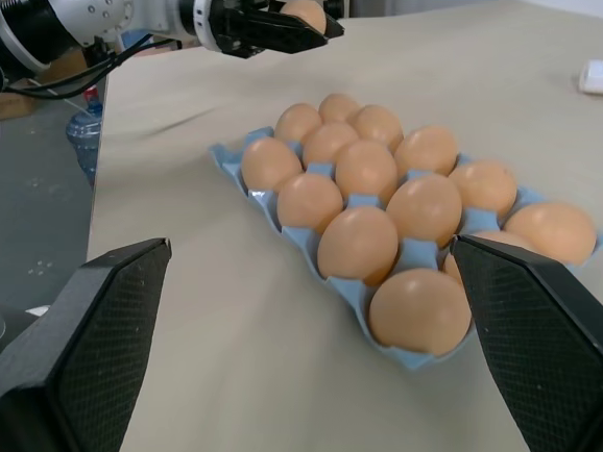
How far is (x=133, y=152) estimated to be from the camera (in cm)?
41.7

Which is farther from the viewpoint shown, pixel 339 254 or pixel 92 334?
pixel 339 254

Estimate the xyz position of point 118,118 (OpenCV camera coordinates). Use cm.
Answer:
(-22.2, -13.1, 49.2)

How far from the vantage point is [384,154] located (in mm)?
263

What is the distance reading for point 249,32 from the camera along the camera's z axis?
1.145ft

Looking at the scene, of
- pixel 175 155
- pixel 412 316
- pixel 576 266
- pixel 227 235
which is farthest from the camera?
pixel 175 155

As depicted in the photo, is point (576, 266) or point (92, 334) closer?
point (92, 334)

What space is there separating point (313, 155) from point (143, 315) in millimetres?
221

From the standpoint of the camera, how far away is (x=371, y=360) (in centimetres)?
22.0

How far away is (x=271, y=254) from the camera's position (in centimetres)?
28.9

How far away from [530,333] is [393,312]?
0.368 feet

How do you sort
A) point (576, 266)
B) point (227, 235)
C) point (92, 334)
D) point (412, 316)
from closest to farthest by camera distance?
point (92, 334), point (412, 316), point (576, 266), point (227, 235)

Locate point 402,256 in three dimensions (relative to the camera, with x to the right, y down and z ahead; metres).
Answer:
(0.051, 0.015, 0.214)

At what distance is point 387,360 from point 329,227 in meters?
0.077

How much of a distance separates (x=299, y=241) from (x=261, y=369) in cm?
7.0

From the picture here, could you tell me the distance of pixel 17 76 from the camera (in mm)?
341

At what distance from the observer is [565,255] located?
0.236 m

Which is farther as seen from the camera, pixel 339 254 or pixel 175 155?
pixel 175 155

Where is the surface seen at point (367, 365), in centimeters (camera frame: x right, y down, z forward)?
(3.4, 7.2, 21.9)

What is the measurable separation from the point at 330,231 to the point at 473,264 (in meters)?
0.126

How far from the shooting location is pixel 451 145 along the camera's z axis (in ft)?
0.970

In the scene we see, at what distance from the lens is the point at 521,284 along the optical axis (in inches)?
3.00

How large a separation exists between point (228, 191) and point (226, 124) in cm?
13.9
